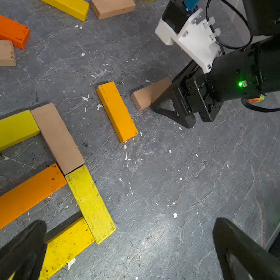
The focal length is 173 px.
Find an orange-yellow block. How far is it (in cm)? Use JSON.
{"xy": [117, 111], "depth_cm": 26.8}
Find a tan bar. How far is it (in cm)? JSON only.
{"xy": [58, 138], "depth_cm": 22.4}
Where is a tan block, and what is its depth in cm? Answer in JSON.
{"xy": [148, 93], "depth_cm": 30.4}
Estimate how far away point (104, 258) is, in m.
0.220
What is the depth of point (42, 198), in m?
0.200
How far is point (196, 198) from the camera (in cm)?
29.9
